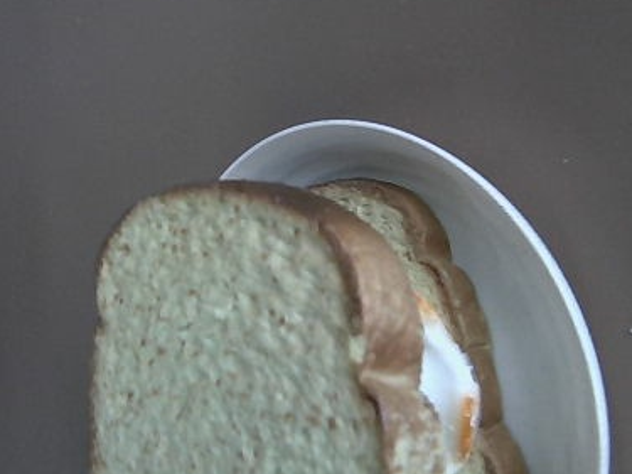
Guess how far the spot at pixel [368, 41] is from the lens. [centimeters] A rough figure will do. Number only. 31
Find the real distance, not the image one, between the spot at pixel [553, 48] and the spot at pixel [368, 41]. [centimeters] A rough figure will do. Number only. 8
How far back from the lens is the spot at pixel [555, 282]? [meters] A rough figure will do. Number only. 0.24
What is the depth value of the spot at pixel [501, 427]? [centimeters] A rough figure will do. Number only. 28
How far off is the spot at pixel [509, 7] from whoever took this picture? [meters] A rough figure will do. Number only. 0.27
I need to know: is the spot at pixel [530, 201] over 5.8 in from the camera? yes
